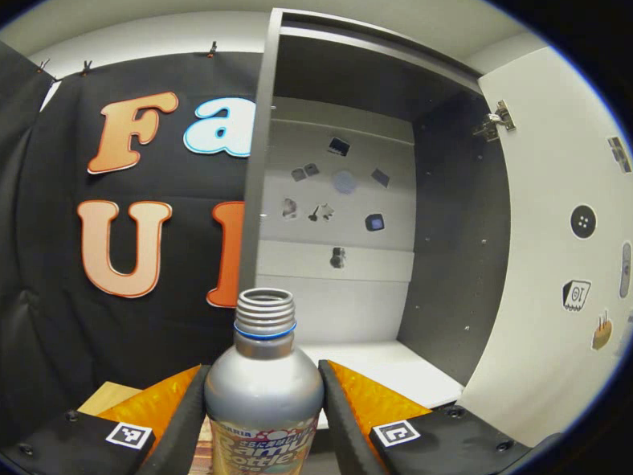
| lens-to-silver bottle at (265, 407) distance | 83 millimeters |
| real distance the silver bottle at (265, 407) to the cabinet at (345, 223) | 468 millimeters |
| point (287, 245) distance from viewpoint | 490 millimeters |
